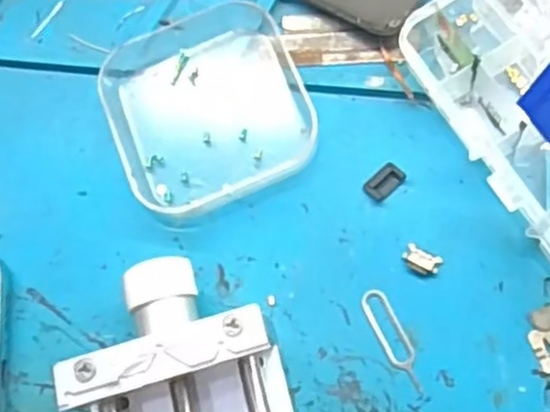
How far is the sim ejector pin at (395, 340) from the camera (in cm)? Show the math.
Edges: (368, 291), (420, 391)
Actual size ≈ 3.4 cm
Size in the image = √((420 - 368)² + (391 - 291)²) = 113 px
Focal length ≈ 710 px
Distance = focal length × actual size / size in the image = 710 × 3.4 / 113 = 21.4 cm
